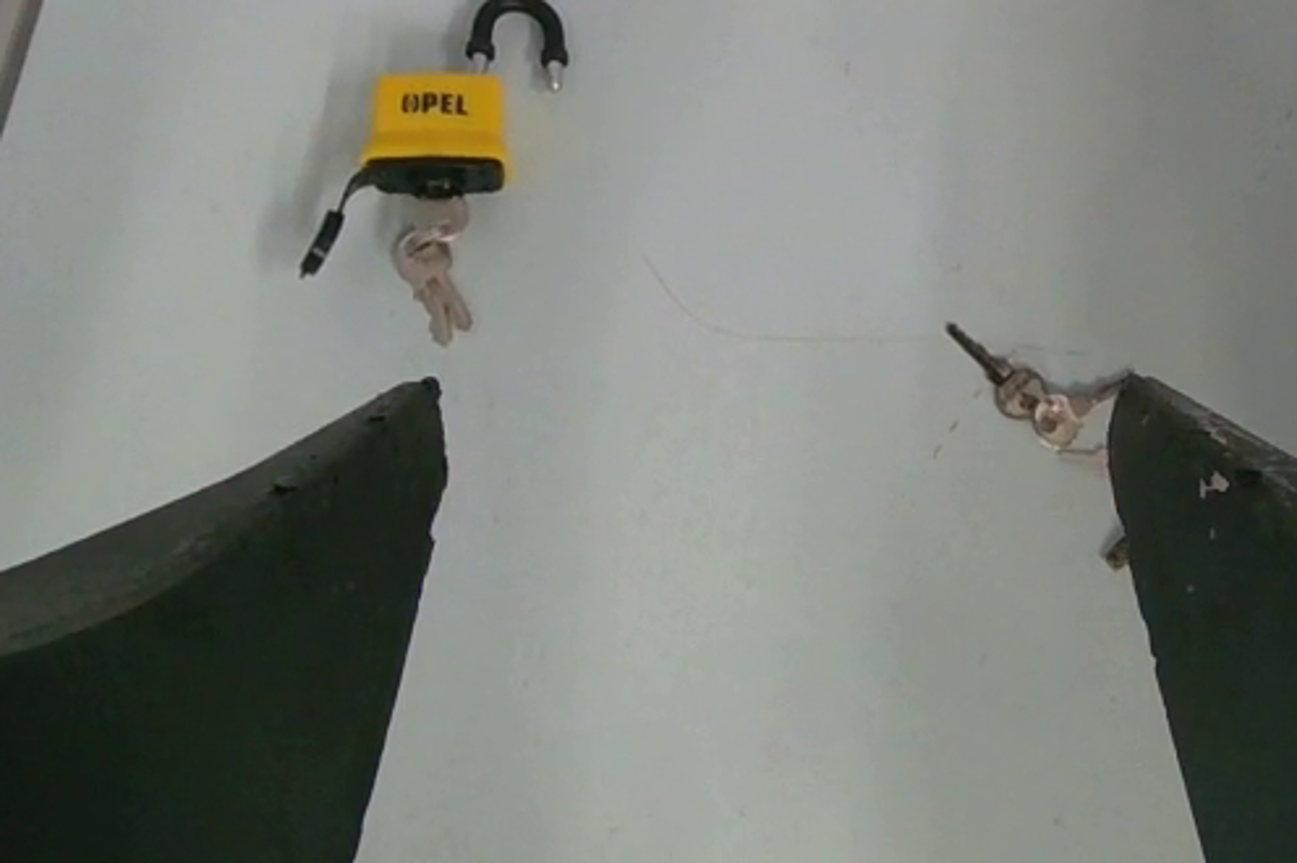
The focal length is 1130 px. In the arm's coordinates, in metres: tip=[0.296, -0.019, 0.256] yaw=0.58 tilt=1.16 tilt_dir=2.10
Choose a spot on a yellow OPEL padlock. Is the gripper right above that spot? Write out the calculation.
Yellow OPEL padlock: at (435, 147)
Spot straight below the gripper: (711, 528)
Offset right in the picture ≈ -0.096 m
Offset up in the picture ≈ 0.122 m
Picture right, in the arm's axes = (cos(yaw), sin(yaw)) = (cos(0.58), sin(0.58)) = (0.836, 0.548)
Picture up, in the arm's axes = (-sin(yaw), cos(yaw)) = (-0.548, 0.836)
Move = offset right * picture right + offset up * picture up = -0.096 * (0.836, 0.548) + 0.122 * (-0.548, 0.836) = (-0.147, 0.049) m
Goal = tip + move = (0.296, -0.019) + (-0.147, 0.049) = (0.149, 0.030) m
Distance to move = sqrt((-0.147)^2 + 0.049^2) = 0.155 m
Lined up (within 0.02 m)? 0.155 >= 0.02, so no
